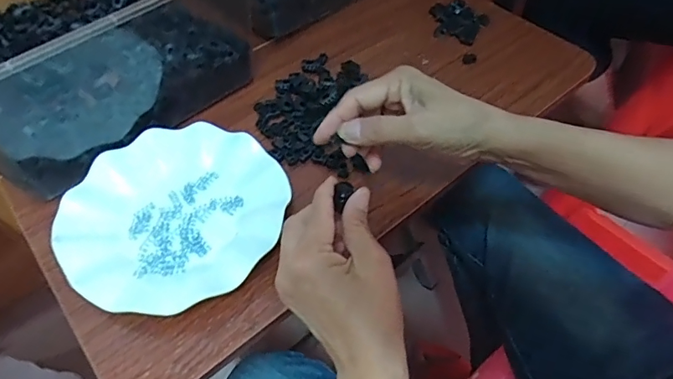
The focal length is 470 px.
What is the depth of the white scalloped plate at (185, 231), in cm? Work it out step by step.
Edges: (54, 218), (284, 218)
True span ~ 19.9 cm
Span in the image = 284 - 54 = 230 px
Depth = focal length * true span / span in the image = 470 * 19.9 / 230 = 40.7 cm
